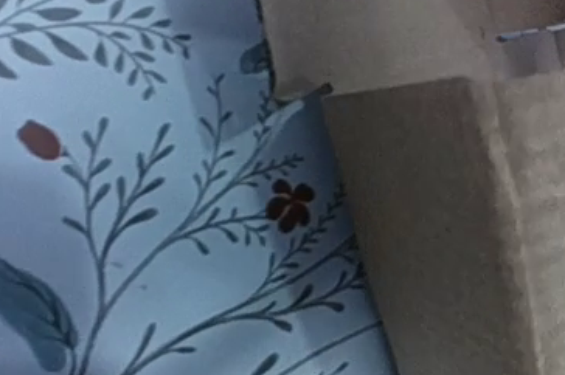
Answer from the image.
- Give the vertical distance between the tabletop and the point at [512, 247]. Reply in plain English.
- It's 6.7 centimeters up.
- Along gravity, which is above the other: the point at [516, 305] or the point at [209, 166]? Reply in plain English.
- The point at [516, 305] is higher.
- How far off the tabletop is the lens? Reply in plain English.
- The camera is at 10.6 centimeters.
